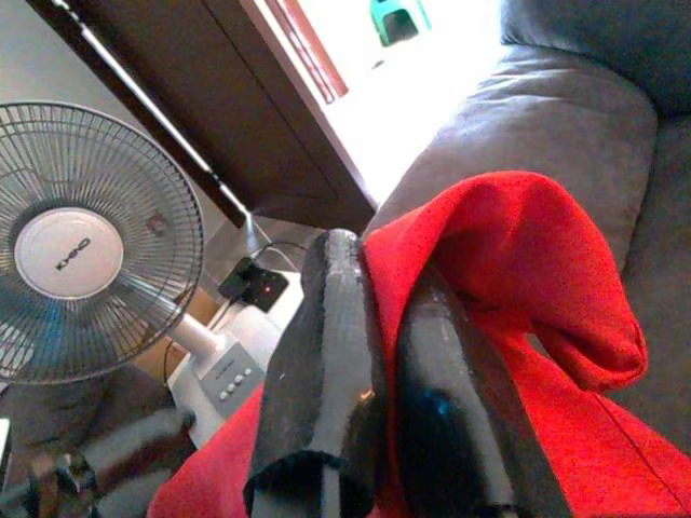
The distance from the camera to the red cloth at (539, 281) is 80 millimeters.
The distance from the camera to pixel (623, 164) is 499 millimeters.
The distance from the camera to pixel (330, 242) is 80 millimeters.
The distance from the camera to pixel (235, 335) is 844 millimeters.
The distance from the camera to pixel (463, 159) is 515 millimeters.
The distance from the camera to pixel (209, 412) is 754 millimeters.
